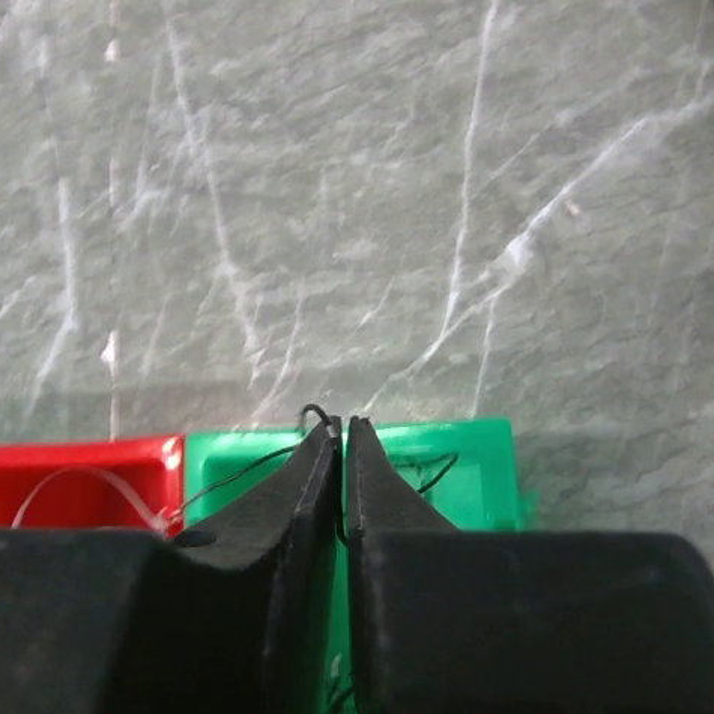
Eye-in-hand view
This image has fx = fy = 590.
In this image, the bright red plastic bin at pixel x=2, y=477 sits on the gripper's left.
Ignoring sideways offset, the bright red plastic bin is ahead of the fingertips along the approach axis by 4.5 cm.
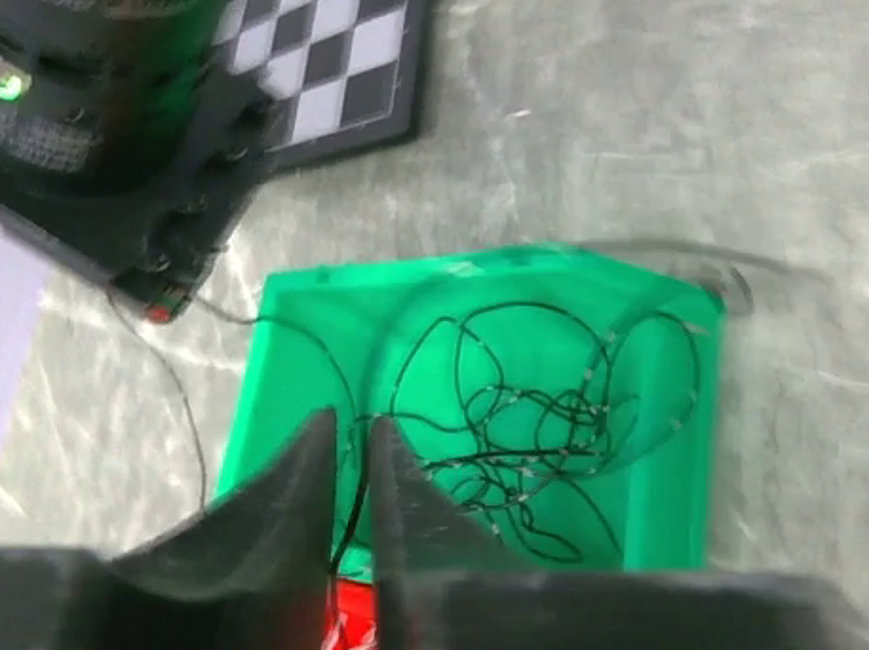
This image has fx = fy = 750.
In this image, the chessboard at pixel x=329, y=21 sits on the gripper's left.
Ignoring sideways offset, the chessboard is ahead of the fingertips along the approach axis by 36.3 cm.
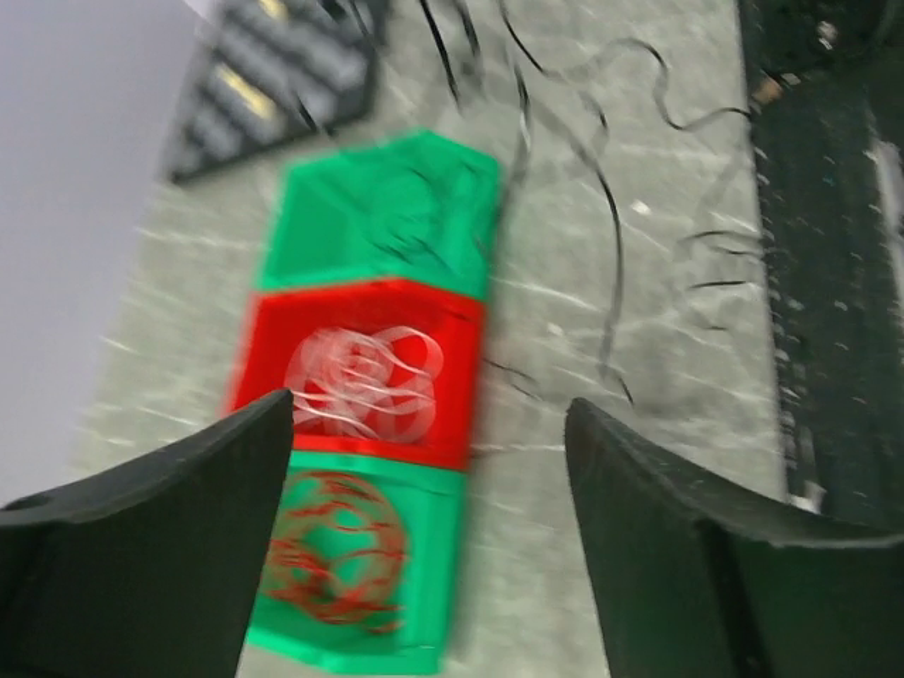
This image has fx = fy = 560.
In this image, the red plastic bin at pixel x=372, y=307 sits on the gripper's left.
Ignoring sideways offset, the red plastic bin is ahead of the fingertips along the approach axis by 20.1 cm.
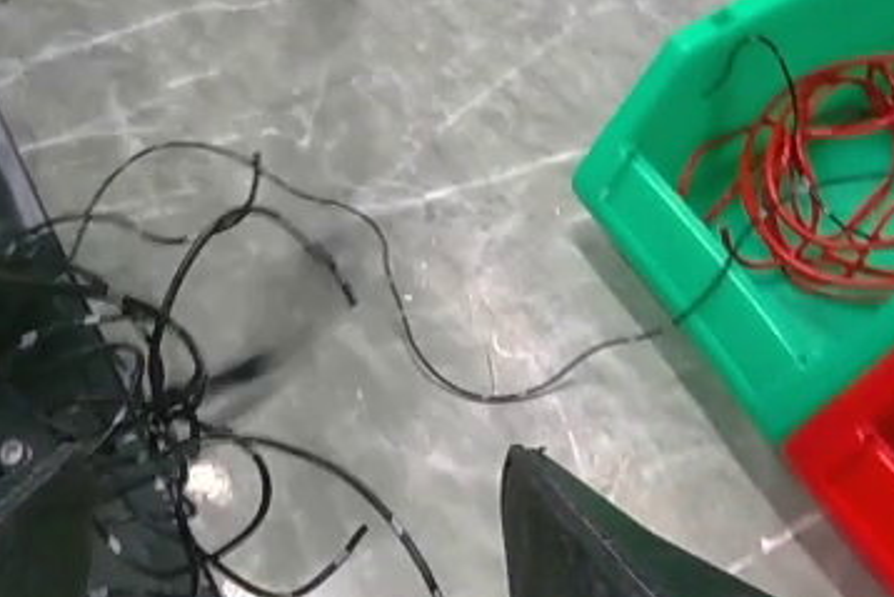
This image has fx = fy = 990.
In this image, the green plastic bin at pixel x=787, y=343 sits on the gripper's right.
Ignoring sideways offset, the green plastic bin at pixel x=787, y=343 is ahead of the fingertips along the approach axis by 11.4 cm.
